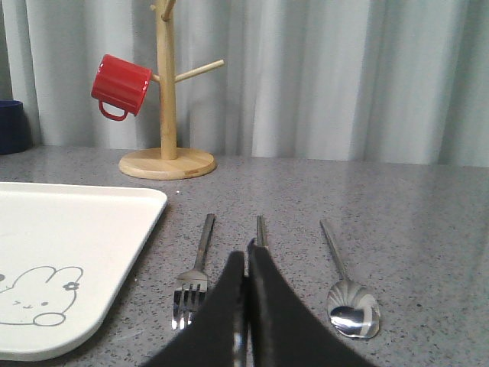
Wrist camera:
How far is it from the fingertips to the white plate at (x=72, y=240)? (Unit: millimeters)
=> 292
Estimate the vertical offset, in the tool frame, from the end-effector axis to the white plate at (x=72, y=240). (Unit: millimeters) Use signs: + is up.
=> -112
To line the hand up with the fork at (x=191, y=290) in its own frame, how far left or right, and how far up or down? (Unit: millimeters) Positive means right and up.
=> -41, -104
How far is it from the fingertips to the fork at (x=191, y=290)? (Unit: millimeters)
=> 170
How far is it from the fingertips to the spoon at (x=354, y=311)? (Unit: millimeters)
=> 186
